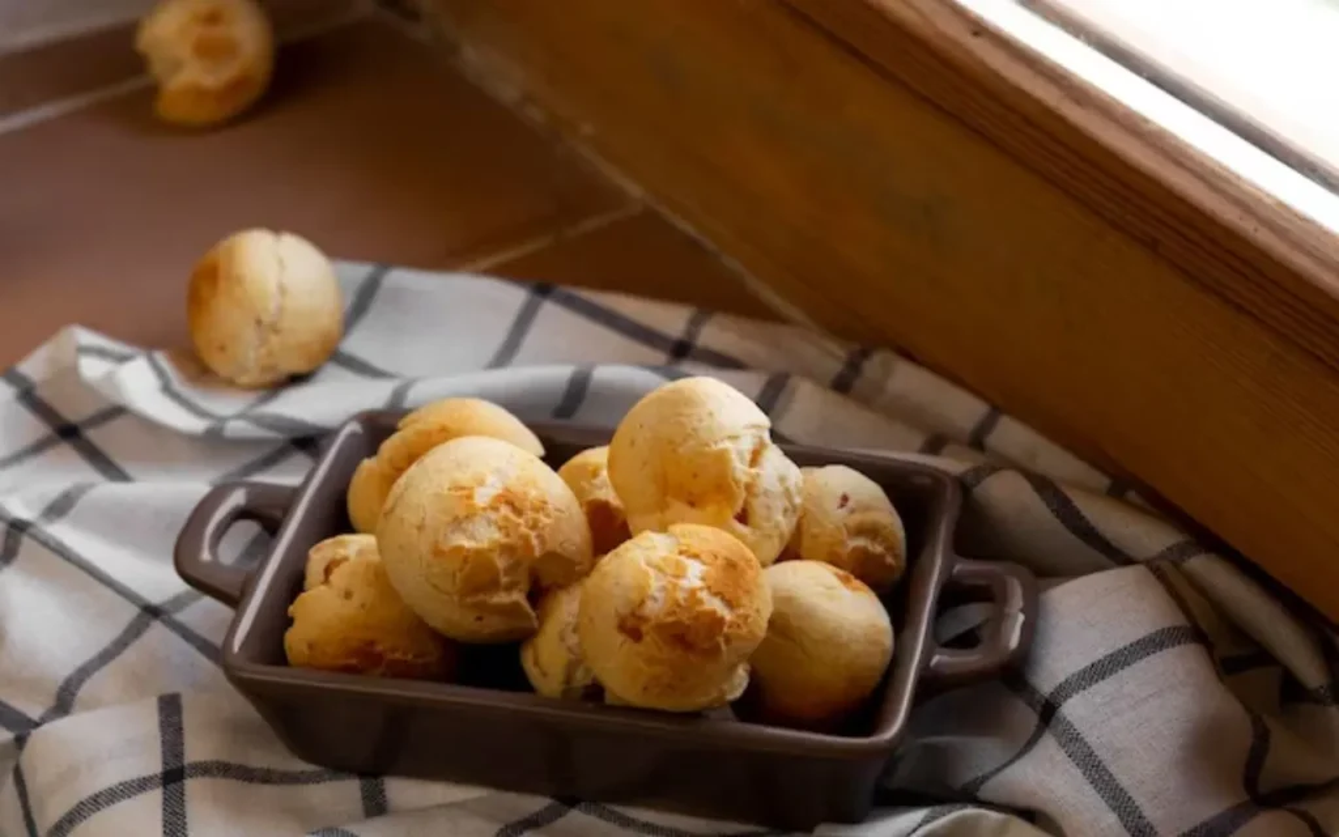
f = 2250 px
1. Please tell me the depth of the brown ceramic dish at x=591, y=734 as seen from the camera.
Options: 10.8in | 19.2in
19.2in
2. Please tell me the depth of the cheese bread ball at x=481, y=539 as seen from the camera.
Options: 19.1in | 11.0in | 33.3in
19.1in
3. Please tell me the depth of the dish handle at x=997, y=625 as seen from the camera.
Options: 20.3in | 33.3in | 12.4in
20.3in
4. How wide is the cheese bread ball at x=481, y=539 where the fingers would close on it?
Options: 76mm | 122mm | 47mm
47mm
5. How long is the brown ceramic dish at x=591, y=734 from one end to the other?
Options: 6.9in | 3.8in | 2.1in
6.9in
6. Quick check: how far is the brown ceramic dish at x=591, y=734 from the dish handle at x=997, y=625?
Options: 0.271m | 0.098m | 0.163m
0.098m
